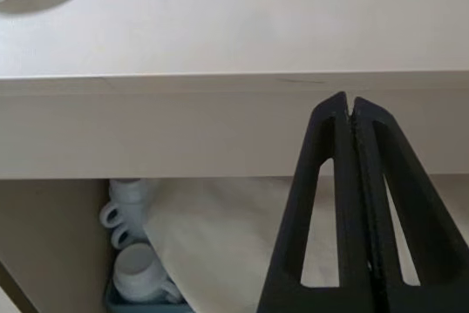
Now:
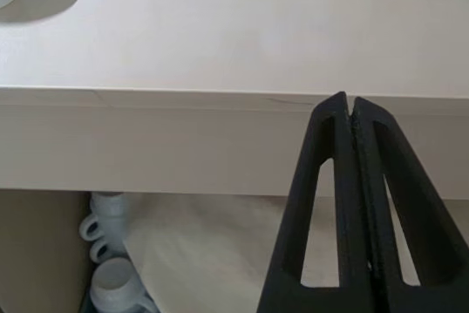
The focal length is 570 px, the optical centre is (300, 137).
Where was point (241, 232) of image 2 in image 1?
[259, 214]
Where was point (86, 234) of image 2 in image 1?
[106, 221]
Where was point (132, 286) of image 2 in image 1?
[154, 271]
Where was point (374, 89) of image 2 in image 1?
[385, 64]
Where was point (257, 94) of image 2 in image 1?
[267, 75]
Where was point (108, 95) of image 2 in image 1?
[118, 82]
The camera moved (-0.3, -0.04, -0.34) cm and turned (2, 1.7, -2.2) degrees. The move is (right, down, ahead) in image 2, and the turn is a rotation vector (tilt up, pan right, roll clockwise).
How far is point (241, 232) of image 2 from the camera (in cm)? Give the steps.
In image 1: (259, 214)
Lens distortion: small
Corrected for the turn = (259, 214) rotated by (-2, -1.7, 2.2) degrees = (238, 233)
Parallax in x = 238 − 241 = -3 px, too small to triangulate
Estimated depth ≈ 66.7 cm
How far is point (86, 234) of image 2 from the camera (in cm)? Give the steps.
In image 1: (106, 221)
Lens distortion: small
Corrected for the turn = (106, 221) rotated by (-2, -1.7, 2.2) degrees = (82, 234)
Parallax in x = 82 − 86 = -4 px, too small to triangulate
Estimated depth ≈ 72.7 cm
